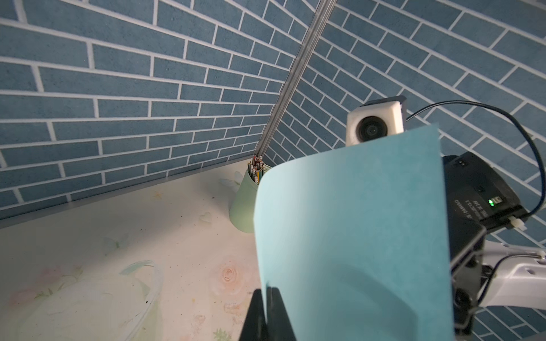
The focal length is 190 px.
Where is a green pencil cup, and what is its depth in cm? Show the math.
Pixel: (241, 211)
Edges: (240, 230), (246, 171)
Apparent size = √((246 - 240)² + (230 - 171)²) = 59 px
Physical size ≈ 16.0 cm
Distance = focal length · physical size / apparent size = 190 · 16.0 / 59 = 51.5 cm
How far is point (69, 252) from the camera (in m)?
0.34
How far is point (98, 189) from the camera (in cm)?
44.0
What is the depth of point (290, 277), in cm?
10.7
